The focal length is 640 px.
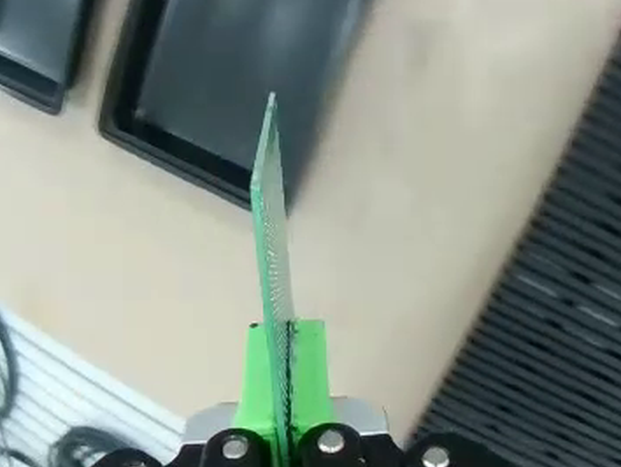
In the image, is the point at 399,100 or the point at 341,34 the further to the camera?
the point at 399,100

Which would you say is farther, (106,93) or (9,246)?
(9,246)

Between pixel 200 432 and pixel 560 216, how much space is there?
259 mm

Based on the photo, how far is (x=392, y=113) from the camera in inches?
13.84

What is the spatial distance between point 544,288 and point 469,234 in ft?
0.178

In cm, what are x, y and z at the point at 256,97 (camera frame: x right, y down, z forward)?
(-3.2, -8.1, 37.2)

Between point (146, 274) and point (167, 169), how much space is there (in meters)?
0.099

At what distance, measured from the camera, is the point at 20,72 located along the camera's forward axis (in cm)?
41.2

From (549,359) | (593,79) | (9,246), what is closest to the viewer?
(593,79)

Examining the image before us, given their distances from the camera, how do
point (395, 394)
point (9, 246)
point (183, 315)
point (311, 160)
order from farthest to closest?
point (9, 246), point (183, 315), point (395, 394), point (311, 160)

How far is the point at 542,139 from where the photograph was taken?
0.329 metres

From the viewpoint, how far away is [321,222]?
1.262ft

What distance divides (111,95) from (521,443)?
13.16 inches

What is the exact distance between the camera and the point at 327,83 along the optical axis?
331mm

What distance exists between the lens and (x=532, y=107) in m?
0.326

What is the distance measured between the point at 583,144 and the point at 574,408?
0.157 metres

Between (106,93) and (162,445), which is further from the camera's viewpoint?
(162,445)

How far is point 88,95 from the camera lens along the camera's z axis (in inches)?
16.19

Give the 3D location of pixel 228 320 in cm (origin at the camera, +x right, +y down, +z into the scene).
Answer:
(-5.6, 6.0, 42.9)

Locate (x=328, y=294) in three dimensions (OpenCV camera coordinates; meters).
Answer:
(0.012, 0.038, 0.398)

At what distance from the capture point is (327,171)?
14.72 inches

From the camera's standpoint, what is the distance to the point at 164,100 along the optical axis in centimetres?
39.2

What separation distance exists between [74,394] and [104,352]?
0.285 m
